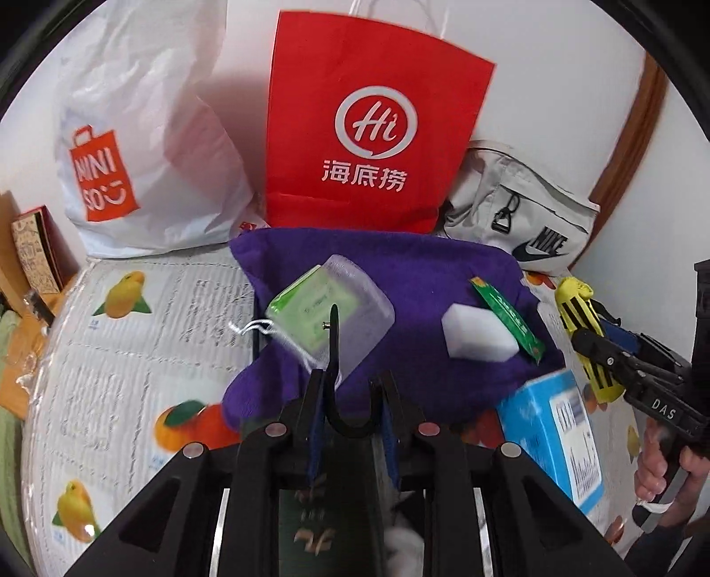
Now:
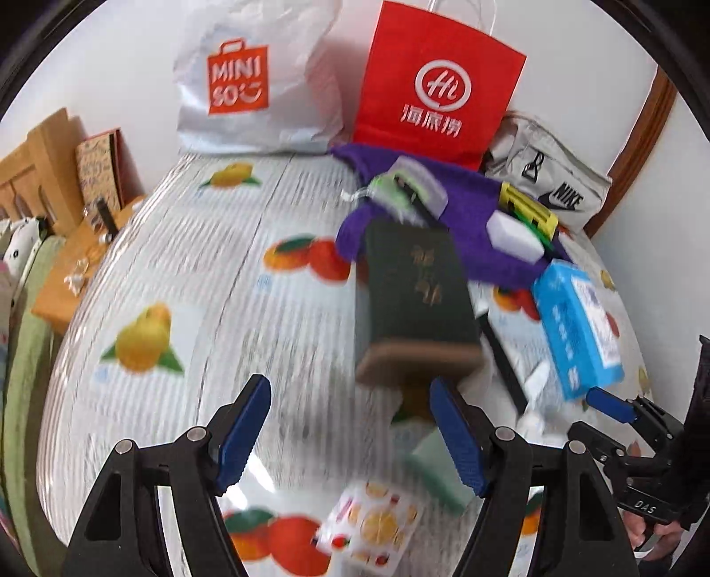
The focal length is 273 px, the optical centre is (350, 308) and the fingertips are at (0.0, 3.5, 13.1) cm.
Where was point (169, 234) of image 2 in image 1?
[70, 389]
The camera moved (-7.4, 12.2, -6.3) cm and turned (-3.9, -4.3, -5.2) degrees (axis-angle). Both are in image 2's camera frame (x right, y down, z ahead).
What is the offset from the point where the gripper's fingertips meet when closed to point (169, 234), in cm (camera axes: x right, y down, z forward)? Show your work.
Match in image 1: (70, 389)
Lens distortion: too large to triangulate
Estimated depth ≈ 23.7 cm
Right of the camera ≈ -19.4 cm
Down from the camera ≈ -7.9 cm
From the fingertips = (right, down, depth) - fingertips = (-19.4, -7.9, 23.7) - (0.0, 3.5, 13.1) = (-19.4, -11.4, 10.6) cm
Would the fingertips close on that exact spot? no
